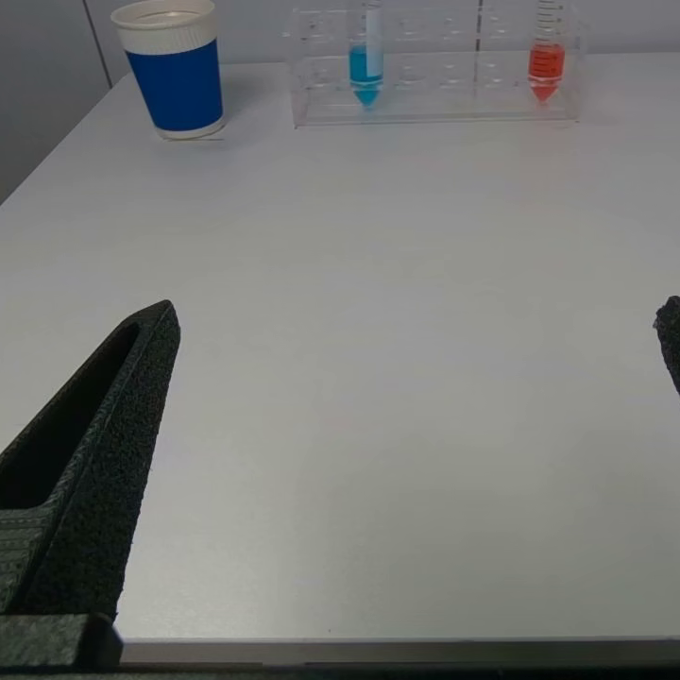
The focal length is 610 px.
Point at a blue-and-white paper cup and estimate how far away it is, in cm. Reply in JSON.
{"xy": [167, 81], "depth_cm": 46.4}
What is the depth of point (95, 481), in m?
0.082
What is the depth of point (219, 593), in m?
0.216
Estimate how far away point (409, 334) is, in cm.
31.6
